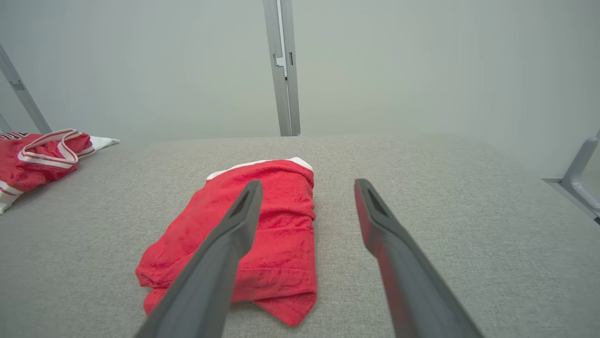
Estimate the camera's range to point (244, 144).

Roughly 462 millimeters.

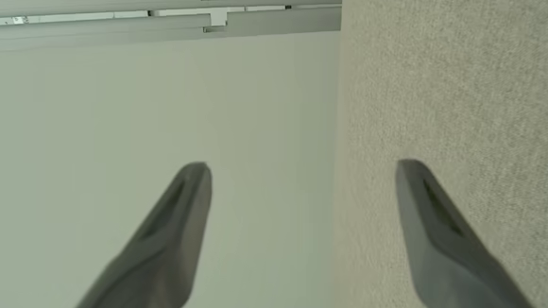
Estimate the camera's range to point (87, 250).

Roughly 878 millimeters.

